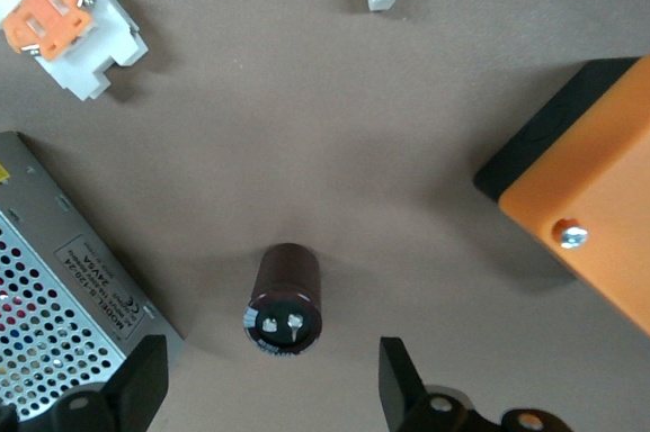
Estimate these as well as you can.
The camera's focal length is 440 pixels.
How far left/right, up/down and in/out from the fingertips is the tiny black stubby capacitor?
A) 0.4 cm right; 2.0 cm down; 0.1 cm back B) 0.4 cm right; 2.0 cm up; 0.1 cm back
Answer: B
